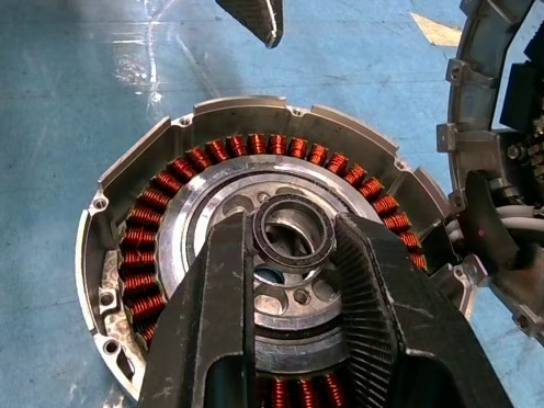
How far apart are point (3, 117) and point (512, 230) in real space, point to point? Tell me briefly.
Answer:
It comes to 0.155 metres.
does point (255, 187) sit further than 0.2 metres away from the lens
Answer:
No.
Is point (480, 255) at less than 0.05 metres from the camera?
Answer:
No.
